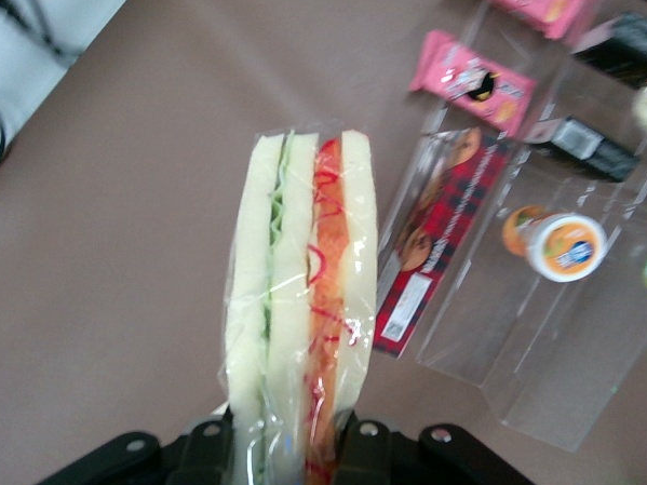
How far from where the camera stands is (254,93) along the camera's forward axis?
1.630ft

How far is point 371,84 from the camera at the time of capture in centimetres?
48.3

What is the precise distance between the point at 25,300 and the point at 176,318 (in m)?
0.22

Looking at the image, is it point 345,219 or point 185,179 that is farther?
point 185,179

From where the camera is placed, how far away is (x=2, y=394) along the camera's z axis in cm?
62.1

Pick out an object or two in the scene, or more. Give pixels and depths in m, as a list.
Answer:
- orange-lid cup (560, 244): 0.334 m
- sandwich (300, 304): 0.126 m

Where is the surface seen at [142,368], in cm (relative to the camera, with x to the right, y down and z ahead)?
(-26.1, 18.2, 59.0)

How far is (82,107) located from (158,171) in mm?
122

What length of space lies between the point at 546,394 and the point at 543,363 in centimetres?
3.1

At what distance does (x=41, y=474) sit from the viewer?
64.6 centimetres

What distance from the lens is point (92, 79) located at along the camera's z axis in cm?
51.1

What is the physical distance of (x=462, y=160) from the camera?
0.38 m

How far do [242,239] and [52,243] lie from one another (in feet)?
1.79

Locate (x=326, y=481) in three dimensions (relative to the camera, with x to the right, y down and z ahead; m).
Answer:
(0.001, 0.066, 0.113)

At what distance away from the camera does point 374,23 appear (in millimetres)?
469

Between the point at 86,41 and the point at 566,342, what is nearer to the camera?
the point at 566,342

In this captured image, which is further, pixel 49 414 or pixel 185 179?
pixel 49 414

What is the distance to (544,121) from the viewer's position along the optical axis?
0.38m
